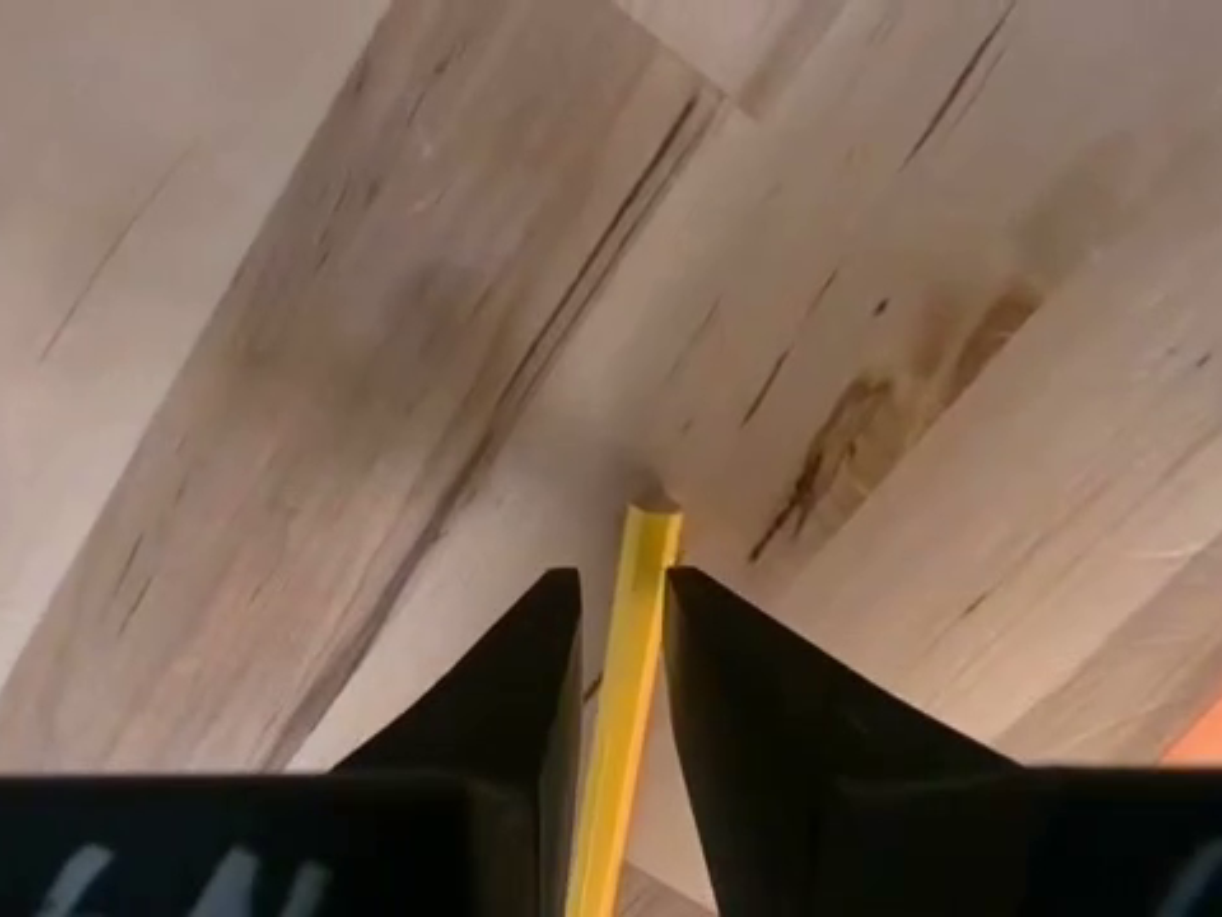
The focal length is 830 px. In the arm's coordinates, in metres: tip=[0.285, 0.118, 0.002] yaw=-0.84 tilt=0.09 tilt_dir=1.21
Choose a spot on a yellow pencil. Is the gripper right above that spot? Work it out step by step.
Yellow pencil: at (625, 638)
Spot straight below the gripper: (629, 566)
Error right in the picture ≈ -0.001 m
Error up in the picture ≈ -0.011 m
Picture right, in the arm's axes = (cos(yaw), sin(yaw)) = (cos(-0.84), sin(-0.84)) = (0.667, -0.745)
Picture up, in the arm's axes = (-sin(yaw), cos(yaw)) = (0.745, 0.667)
Move = error right × picture right + error up × picture up = -0.001 × (0.667, -0.745) + (-0.011) × (0.745, 0.667) = (-0.009, -0.007) m
Target = tip + move = (0.285, 0.118) + (-0.009, -0.007) = (0.276, 0.111) m
Length of the move = √((-0.009)² + (-0.007)²) = 0.011 m
Lined up (within 0.02 m)? 0.011 < 0.02, so yes
